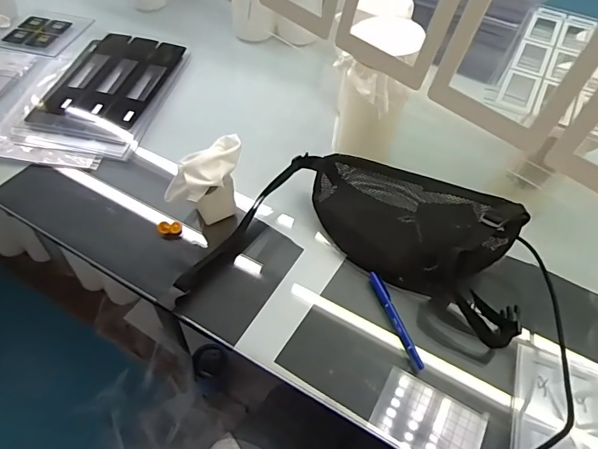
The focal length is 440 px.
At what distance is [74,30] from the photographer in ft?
3.394

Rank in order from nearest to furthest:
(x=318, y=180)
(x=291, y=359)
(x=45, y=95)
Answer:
(x=291, y=359)
(x=318, y=180)
(x=45, y=95)

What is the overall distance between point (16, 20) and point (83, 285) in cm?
76.9

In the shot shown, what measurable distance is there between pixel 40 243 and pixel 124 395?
55.4cm

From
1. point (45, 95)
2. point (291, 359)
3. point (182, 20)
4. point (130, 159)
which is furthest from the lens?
point (182, 20)

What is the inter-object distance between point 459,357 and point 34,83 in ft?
3.219

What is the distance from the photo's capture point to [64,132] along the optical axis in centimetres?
82.0

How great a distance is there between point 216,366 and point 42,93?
0.723m

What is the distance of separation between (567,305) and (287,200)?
23.51 inches

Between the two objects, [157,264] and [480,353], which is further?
[157,264]

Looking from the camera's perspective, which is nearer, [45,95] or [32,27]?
[45,95]

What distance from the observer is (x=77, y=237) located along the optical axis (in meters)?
0.769

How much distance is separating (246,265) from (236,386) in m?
0.392

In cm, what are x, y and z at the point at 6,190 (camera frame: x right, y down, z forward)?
(-52.8, -6.1, 76.2)

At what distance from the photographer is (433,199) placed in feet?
2.155

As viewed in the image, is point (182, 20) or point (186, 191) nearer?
point (186, 191)

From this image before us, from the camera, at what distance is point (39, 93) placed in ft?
2.819

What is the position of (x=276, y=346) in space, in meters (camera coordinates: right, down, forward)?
(-0.032, 0.162, 0.586)

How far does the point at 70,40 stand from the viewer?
3.366 ft

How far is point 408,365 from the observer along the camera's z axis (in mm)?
578

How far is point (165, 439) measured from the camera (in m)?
0.942

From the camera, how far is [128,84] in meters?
0.891

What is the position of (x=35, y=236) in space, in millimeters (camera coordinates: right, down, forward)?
(-833, 38, 1346)
